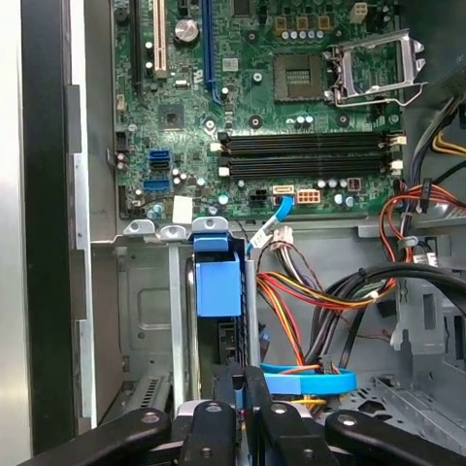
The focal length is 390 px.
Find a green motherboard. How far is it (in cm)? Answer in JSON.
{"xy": [223, 106], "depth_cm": 33.8}
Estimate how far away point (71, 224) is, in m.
0.18
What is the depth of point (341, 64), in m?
0.33
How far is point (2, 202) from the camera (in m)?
0.35
